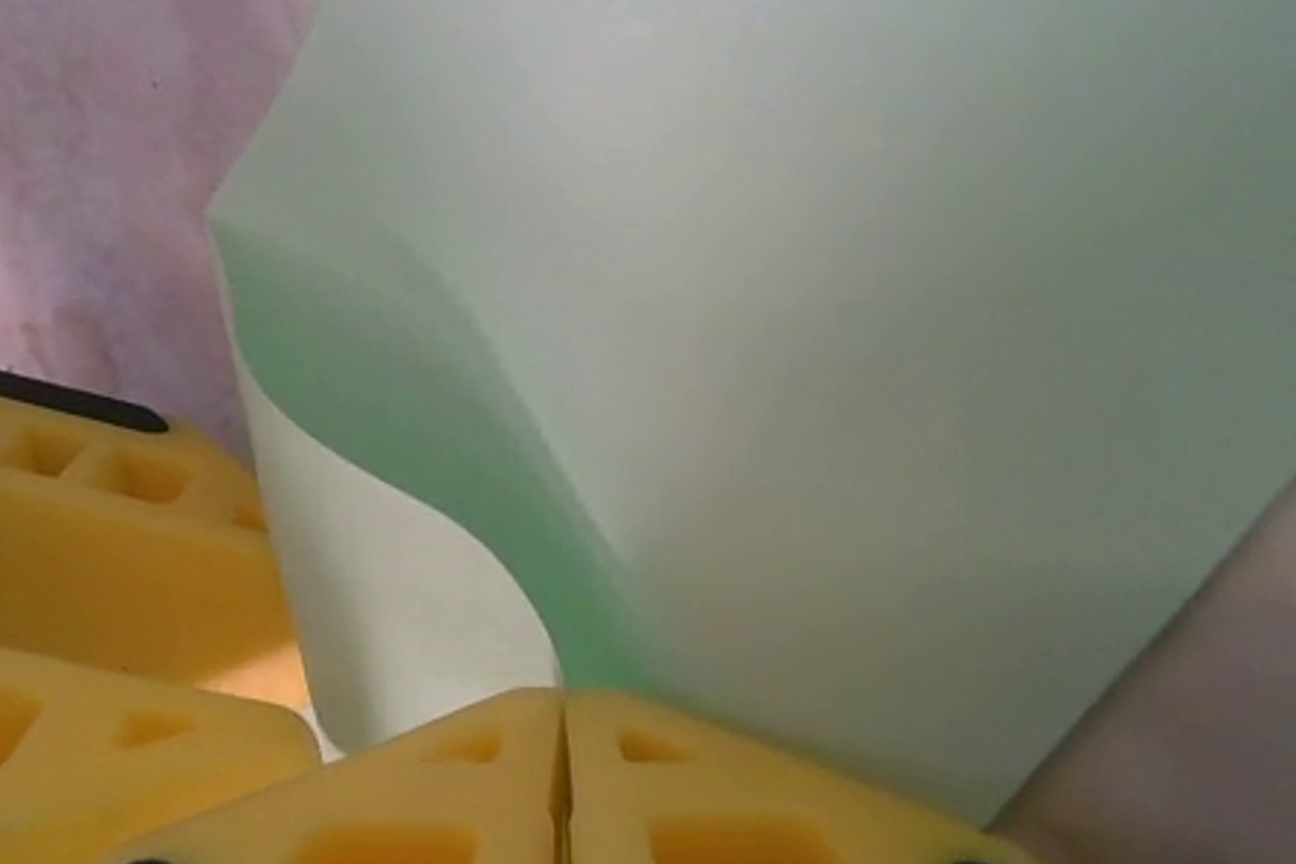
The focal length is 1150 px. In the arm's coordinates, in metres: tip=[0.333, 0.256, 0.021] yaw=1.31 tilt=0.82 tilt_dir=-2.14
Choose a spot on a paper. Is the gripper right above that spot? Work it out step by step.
Paper: at (865, 152)
Where the gripper would land: (645, 696)
Gap right in the picture: about 0.018 m
Gap up in the picture: about 0.048 m
Picture right, in the arm's axes = (cos(yaw), sin(yaw)) = (cos(1.31), sin(1.31)) = (0.258, 0.966)
Picture up, in the arm's axes = (-sin(yaw), cos(yaw)) = (-0.966, 0.258)
Move = gap right * picture right + gap up * picture up = 0.018 * (0.258, 0.966) + 0.048 * (-0.966, 0.258) = (-0.042, 0.030) m
Goal = tip + move = (0.333, 0.256) + (-0.042, 0.030) = (0.291, 0.286) m
Distance to move = sqrt((-0.042)^2 + 0.030^2) = 0.052 m
Lined up (within 0.02 m)? 0.052 >= 0.02, so no
